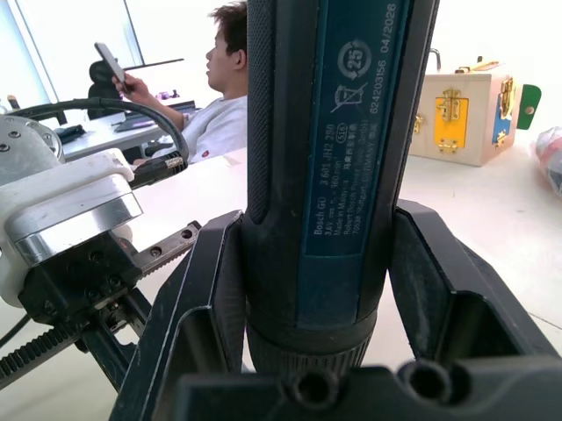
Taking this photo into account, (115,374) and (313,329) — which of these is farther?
(115,374)

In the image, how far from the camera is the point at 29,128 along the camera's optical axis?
0.172 meters

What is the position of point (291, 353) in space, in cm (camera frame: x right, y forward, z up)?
(0.3, 9.2, -3.9)

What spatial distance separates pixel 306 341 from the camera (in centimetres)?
9.0

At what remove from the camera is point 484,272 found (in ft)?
0.209

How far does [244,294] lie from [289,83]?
0.185ft

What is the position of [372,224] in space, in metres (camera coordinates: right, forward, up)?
(0.020, 0.075, -0.003)

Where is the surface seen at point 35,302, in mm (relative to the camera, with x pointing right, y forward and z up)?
(-101, 138, -38)

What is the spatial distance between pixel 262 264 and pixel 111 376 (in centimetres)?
9.7

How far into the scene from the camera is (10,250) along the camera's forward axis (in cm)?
11.7

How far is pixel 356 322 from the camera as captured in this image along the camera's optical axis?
0.088 m

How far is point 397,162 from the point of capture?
7.1cm

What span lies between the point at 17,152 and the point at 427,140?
1.731 ft

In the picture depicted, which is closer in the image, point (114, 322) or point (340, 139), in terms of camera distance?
point (340, 139)

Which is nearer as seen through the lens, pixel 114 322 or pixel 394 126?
pixel 394 126

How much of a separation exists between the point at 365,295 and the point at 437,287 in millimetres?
24

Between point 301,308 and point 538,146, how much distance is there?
1.670 ft

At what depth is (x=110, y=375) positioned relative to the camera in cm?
13.5

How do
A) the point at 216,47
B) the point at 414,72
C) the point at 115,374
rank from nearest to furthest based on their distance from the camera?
the point at 414,72 → the point at 115,374 → the point at 216,47

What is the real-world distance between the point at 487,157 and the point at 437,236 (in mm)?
529

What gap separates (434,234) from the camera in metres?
0.071

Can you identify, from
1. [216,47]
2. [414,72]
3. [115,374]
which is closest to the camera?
[414,72]

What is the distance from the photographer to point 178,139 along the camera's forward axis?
15.5cm
